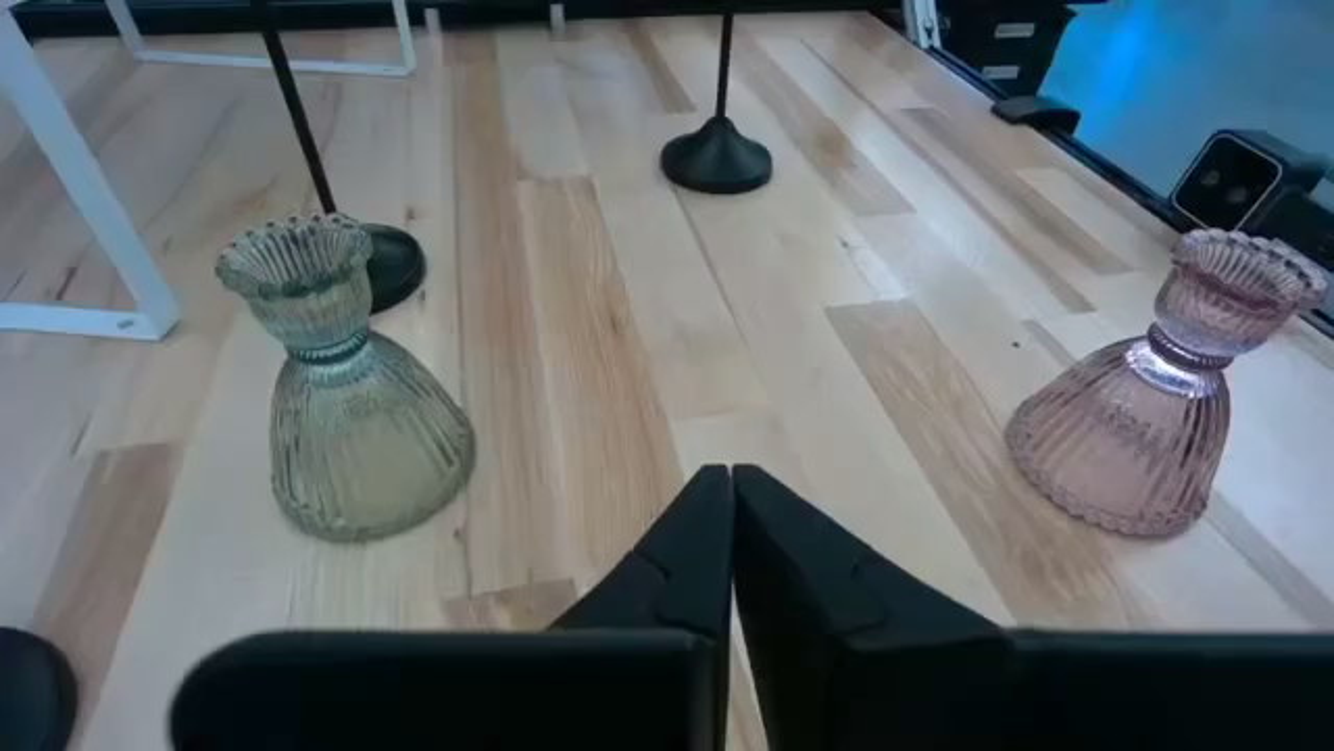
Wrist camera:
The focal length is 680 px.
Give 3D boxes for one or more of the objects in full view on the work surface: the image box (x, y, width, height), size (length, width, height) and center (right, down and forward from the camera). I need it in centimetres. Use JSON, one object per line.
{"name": "green glass vase", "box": [217, 215, 258, 327], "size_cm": [5.3, 4.9, 9.1], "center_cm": [-9.7, 0.8, 20.6]}

